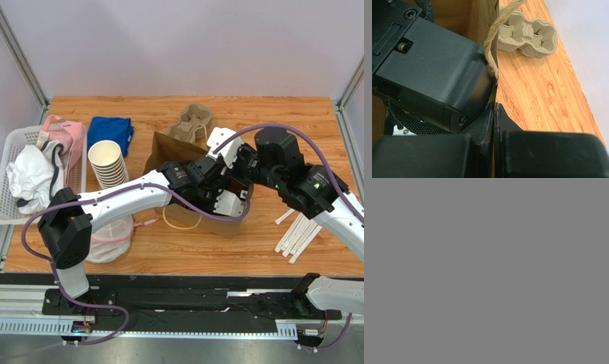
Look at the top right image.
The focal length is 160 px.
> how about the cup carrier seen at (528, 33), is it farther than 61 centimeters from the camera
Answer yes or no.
No.
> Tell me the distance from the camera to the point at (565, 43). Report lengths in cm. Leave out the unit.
62.5
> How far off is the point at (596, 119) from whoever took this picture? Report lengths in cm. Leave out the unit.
66.0
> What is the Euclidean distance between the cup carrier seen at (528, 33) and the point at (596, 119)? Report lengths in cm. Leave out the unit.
49.3
